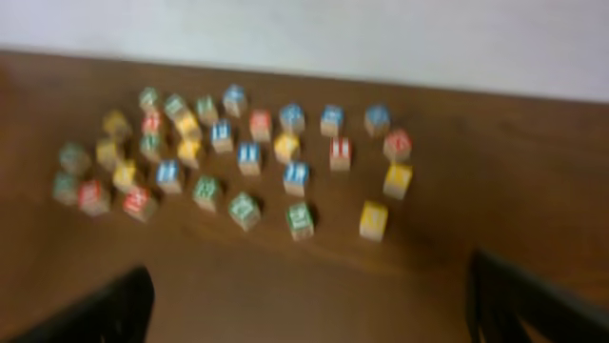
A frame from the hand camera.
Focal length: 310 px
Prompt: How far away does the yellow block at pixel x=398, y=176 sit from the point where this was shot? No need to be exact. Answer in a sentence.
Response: I'd estimate 43 cm.

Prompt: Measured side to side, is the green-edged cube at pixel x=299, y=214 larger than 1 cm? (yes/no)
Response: yes

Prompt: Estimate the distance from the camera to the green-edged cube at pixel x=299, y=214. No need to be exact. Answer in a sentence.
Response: It's 41 cm away.

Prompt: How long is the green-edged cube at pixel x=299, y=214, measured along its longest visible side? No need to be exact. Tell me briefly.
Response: around 5 cm

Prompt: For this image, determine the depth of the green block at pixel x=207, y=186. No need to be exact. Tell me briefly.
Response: 45 cm.

